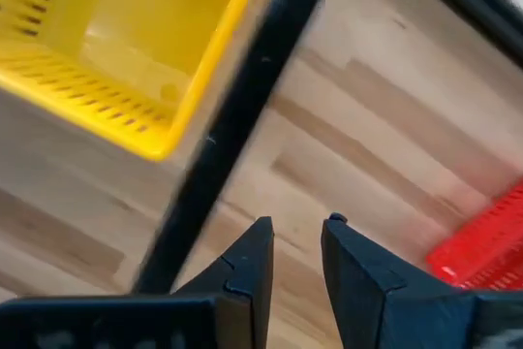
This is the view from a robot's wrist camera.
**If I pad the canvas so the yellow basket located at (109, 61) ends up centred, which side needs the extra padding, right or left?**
left

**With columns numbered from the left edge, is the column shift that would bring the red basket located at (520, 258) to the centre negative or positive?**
negative

